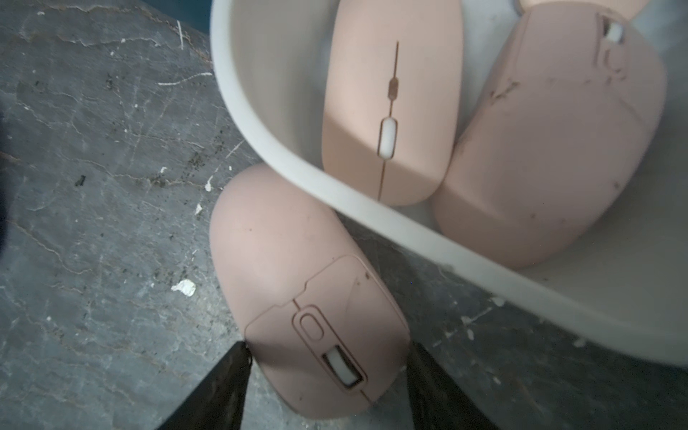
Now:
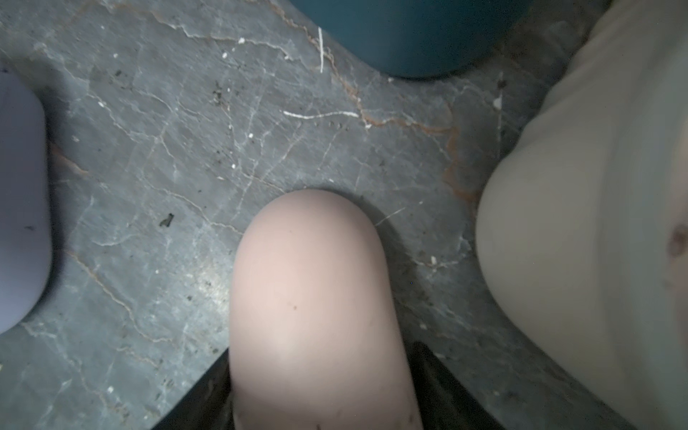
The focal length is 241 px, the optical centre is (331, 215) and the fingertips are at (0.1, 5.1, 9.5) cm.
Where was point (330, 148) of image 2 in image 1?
[194, 101]
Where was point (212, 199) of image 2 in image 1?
[112, 158]
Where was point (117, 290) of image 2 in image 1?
[48, 241]
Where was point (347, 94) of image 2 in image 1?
[202, 60]
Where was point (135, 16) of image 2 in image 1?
[46, 40]
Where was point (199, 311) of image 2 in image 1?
[110, 243]
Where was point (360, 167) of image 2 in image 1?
[217, 110]
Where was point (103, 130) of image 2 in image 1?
[29, 126]
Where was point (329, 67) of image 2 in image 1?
[187, 45]
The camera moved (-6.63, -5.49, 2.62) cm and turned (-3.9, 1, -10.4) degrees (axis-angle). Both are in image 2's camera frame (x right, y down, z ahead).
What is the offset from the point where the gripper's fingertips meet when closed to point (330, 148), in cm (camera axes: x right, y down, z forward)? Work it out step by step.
Match in image 1: (194, 101)
Lens distortion: small
With the camera's turn undone = (194, 101) rotated by (3.9, -1, 10.4) degrees = (208, 54)
Disparity in x = 208 − 330 = -122 px
Pixels from centre = 208 − 331 = -123 px
Depth = (focal length × move right − pixels from centre × move ahead) / disparity = (241 × (-6.63) − (-123) × 2.62) / (-122) = (-1597.83 − (-322.26)) / (-122) = -1275.57 / (-122) = 10.5 cm
Right of the camera ≈ 0.0 cm
Down from the camera ≈ -2.7 cm
From the fingertips = (right, down, depth) − fingertips = (0.0, -2.7, 10.5) − (0.1, 5.1, 9.5) = (-0.1, -7.8, 1.0) cm
Would the fingertips close on that exact spot? no
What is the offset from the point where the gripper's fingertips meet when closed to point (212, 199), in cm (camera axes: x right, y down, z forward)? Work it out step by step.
Match in image 1: (112, 158)
Lens distortion: small
With the camera's turn undone = (112, 158) rotated by (3.9, -1, 10.4) degrees = (115, 98)
Disparity in y = 98 − 199 = -101 px
Pixels from centre = 98 − 215 = -117 px
Depth = (focal length × move down − pixels from centre × move ahead) / disparity = (241 × (-5.49) − (-117) × 2.62) / (-101) = (-1323.09 − (-306.54)) / (-101) = -1016.55 / (-101) = 10.1 cm
Right of the camera = (x − centre x) × depth / focal length = (212 − 331) × 10.1 / 241 = -5.0 cm
Down from the camera = (y − centre y) × depth / focal length = (199 − 215) × 10.1 / 241 = -0.7 cm
From the fingertips = (right, down, depth) − fingertips = (-5.0, -0.7, 10.1) − (0.1, 5.1, 9.5) = (-5.1, -5.8, 0.6) cm
Would the fingertips close on that exact spot? no
